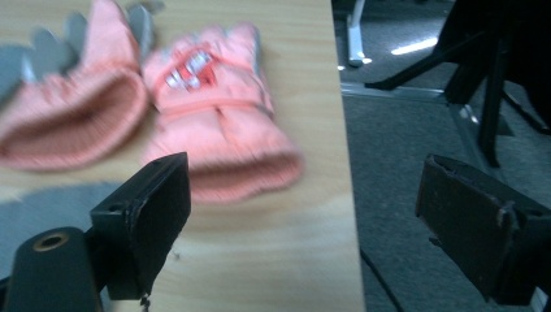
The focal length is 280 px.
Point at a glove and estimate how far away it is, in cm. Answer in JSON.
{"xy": [203, 78], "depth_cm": 20.7}
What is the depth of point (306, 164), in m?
0.210
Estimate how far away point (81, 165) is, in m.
0.203
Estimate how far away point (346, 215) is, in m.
0.183
